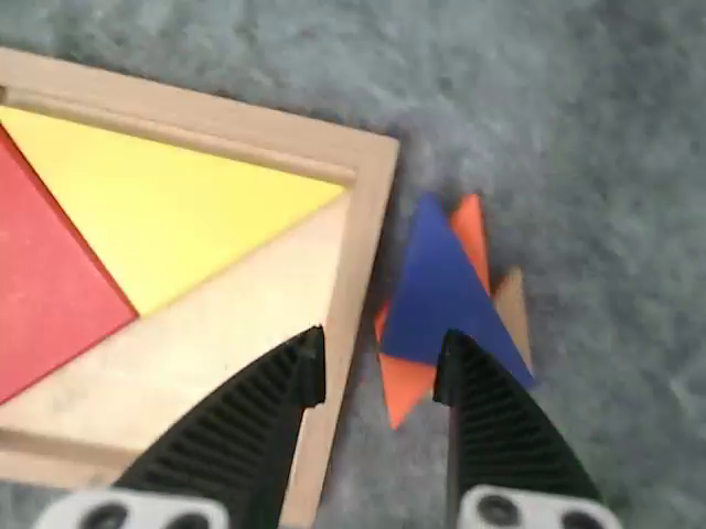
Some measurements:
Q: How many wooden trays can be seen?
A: There is one wooden tray.
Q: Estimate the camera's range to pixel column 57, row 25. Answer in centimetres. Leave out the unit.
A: 14.2
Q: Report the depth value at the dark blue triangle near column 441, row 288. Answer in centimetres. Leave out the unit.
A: 14.2
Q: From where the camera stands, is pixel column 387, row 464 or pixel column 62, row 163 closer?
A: pixel column 62, row 163
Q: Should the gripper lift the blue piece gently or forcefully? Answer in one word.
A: Gently
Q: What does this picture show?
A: A gripper is held over a grey surface with a wooden tray of coloured puzzle pieces and a small pile of loose pieces beside it.
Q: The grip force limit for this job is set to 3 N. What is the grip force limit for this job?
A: The grip force limit is 3 N.
